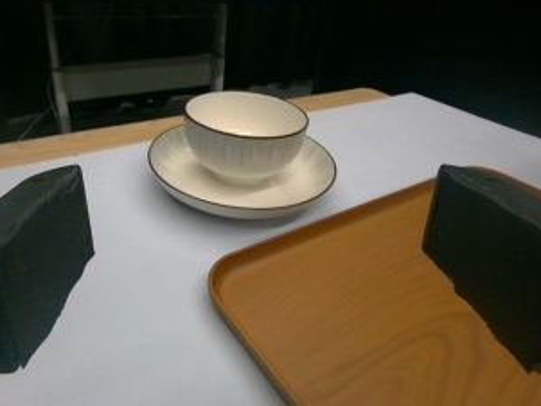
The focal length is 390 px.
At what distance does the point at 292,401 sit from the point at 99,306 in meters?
0.13

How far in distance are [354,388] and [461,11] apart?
1045mm

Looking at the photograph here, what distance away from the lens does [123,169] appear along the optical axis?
390 millimetres

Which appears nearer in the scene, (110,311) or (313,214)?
(110,311)

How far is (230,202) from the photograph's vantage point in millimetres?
356

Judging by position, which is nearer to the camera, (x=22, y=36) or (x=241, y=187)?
(x=241, y=187)

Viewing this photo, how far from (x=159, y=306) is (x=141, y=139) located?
0.978 feet

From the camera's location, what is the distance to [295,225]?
34.9 cm

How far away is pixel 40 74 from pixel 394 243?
6.058 feet

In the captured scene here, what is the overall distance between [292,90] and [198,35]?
35.98 inches

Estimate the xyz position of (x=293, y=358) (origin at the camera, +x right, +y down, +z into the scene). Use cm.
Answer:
(1.3, 9.2, 23.2)

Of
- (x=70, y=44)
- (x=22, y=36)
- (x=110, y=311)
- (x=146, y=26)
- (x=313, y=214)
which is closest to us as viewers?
(x=110, y=311)

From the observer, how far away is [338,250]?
32.3cm

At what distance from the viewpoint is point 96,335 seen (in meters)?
0.23

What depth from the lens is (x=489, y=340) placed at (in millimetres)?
267

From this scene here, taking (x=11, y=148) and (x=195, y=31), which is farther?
(x=195, y=31)

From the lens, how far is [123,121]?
202.0cm

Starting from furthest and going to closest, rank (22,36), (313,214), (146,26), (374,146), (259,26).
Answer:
1. (259,26)
2. (146,26)
3. (22,36)
4. (374,146)
5. (313,214)

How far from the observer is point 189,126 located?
0.34m

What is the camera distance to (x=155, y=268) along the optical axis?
280mm

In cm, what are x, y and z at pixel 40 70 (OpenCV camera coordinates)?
(-103.1, -59.4, 165.3)

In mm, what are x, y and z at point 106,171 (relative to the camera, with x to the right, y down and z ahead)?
(-167, -32, 383)

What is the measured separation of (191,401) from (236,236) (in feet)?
0.48
